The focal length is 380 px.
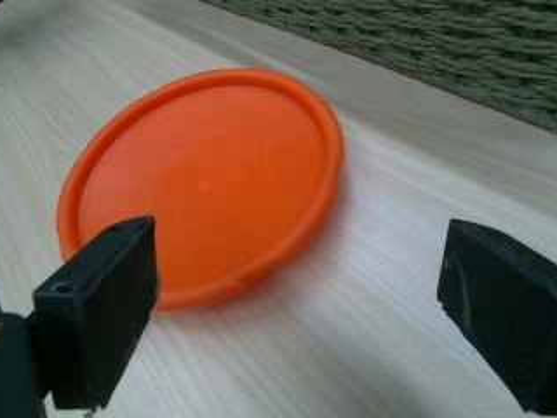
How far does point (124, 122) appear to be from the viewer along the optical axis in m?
0.23

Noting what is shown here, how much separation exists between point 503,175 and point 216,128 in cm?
14.8

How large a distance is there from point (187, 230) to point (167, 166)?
4.7 centimetres

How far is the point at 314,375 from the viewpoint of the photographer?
0.14 meters

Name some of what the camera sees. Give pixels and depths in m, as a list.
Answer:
- orange disc (214, 164): 0.209 m

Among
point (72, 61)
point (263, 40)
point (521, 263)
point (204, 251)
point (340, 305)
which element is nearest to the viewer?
point (521, 263)

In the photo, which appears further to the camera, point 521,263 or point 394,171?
point 394,171

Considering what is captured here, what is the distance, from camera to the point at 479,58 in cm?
17.9

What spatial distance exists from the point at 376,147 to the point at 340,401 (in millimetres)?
121

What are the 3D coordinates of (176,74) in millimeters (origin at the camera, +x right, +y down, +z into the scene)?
(-76, -101, 278)

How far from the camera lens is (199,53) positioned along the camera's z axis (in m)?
0.29

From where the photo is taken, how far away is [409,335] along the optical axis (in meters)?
0.14

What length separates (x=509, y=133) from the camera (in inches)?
7.19

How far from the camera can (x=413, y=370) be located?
137 millimetres

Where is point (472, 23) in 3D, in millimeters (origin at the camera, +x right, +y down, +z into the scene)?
(86, -82, 170)

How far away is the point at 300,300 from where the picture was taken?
161 millimetres

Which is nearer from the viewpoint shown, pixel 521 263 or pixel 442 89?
pixel 521 263

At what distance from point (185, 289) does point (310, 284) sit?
0.173 ft
